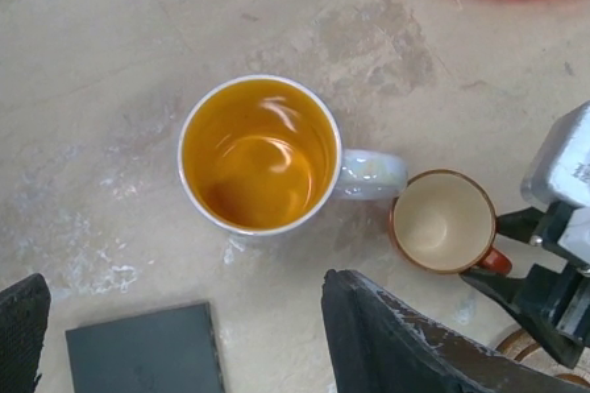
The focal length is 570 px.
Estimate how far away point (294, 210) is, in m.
0.41
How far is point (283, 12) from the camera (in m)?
0.44
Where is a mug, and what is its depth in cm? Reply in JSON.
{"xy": [443, 210], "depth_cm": 36.0}
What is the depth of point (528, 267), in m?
0.39
